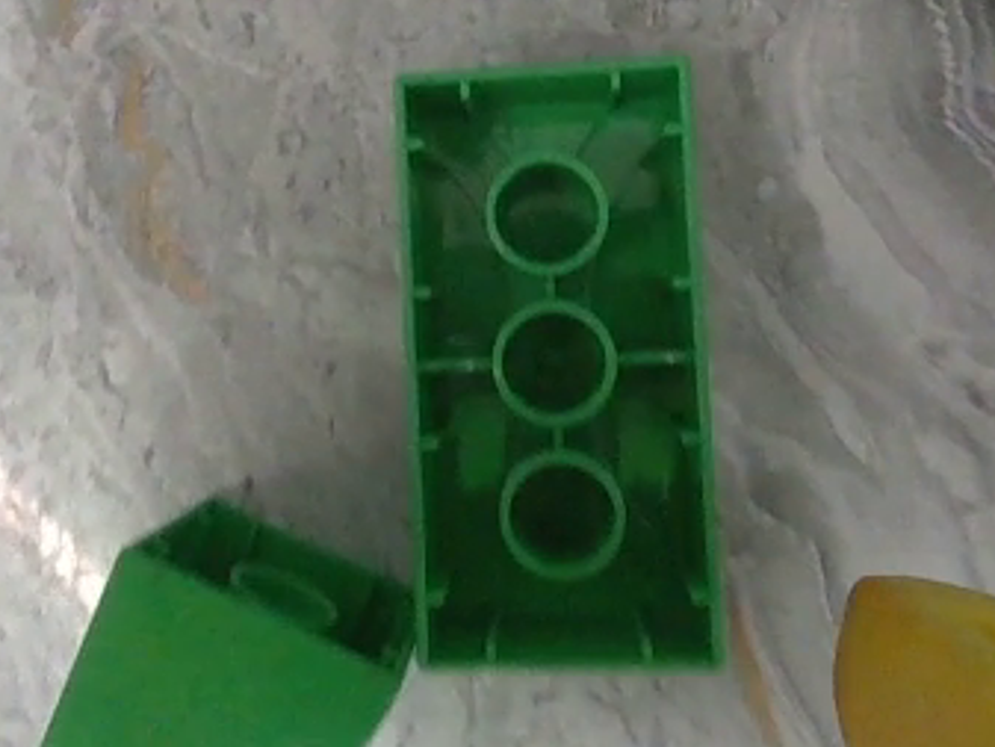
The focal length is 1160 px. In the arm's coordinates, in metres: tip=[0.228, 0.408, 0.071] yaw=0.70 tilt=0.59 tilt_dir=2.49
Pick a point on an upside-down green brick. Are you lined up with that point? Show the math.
Upside-down green brick: at (553, 364)
Spot straight below the gripper: (440, 573)
Error right in the image ≈ 0.013 m
Error up in the image ≈ 0.022 m
Image right, in the arm's axes = (cos(yaw), sin(yaw)) = (cos(0.70), sin(0.70)) = (0.765, 0.644)
Image up, in the arm's axes = (-sin(yaw), cos(yaw)) = (-0.644, 0.765)
Move = error right * image right + error up * image up = 0.013 * (0.765, 0.644) + 0.022 * (-0.644, 0.765) = (-0.004, 0.025) m
Target = tip + move = (0.228, 0.408) + (-0.004, 0.025) = (0.224, 0.433) m
Length of the move = sqrt((-0.004)^2 + 0.025^2) = 0.025 m
Lined up (within 0.02 m)? 0.025 >= 0.02, so no
